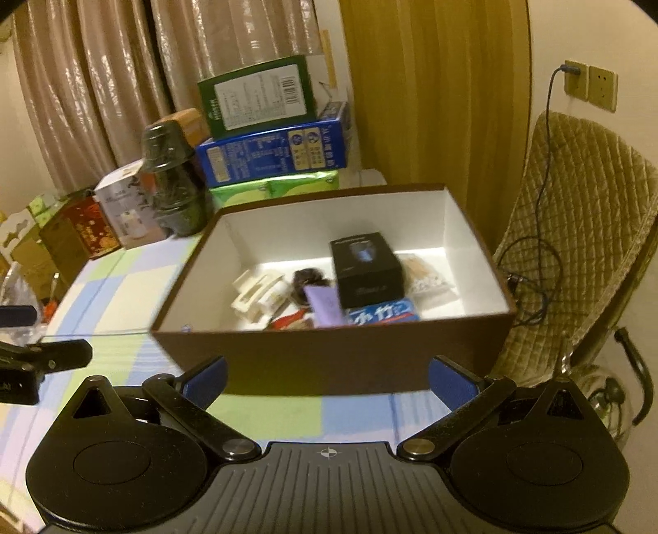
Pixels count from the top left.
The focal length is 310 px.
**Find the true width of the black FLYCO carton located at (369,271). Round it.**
About 3 inches.

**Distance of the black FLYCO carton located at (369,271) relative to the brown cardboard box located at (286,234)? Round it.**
About 7 inches.

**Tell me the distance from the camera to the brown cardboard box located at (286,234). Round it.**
About 18 inches.

